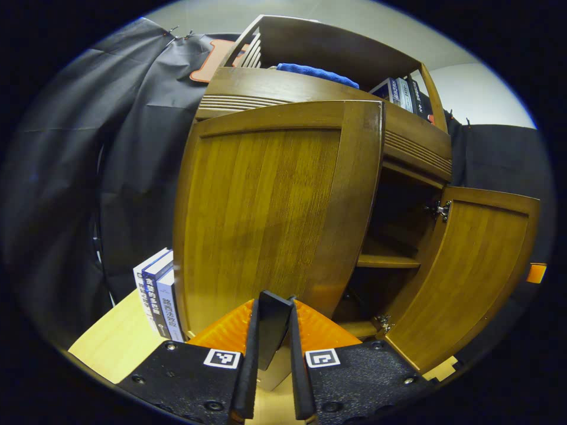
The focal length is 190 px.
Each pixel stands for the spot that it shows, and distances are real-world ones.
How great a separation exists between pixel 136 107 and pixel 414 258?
0.99 meters

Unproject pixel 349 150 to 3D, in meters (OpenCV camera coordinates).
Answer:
(0.049, -0.052, 0.127)

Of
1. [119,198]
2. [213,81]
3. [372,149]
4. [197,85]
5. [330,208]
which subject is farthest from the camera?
[197,85]

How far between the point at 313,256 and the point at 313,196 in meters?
0.06

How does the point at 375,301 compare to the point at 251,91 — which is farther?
the point at 375,301

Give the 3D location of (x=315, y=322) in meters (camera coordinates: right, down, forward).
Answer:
(0.020, 0.077, 0.097)

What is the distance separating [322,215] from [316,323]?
0.09 metres

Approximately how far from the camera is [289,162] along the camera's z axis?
0.527 feet

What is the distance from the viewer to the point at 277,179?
16.8 cm

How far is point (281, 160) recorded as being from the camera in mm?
164

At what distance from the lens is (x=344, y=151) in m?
0.13

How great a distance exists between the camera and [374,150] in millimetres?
117

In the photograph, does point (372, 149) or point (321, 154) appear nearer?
point (372, 149)

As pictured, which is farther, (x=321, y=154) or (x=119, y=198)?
(x=119, y=198)

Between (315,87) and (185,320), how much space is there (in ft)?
1.79

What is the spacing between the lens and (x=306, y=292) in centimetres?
14.8

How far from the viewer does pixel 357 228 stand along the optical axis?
4.96 inches

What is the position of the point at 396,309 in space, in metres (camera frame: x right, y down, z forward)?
(0.308, 0.290, 0.377)

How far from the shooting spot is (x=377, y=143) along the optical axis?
11.5 cm

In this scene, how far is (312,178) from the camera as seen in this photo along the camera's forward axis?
15.0cm

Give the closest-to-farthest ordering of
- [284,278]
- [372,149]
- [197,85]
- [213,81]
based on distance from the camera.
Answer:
[372,149] < [284,278] < [213,81] < [197,85]

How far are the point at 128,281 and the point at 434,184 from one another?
1.01 m

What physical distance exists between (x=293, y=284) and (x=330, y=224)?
0.230 feet
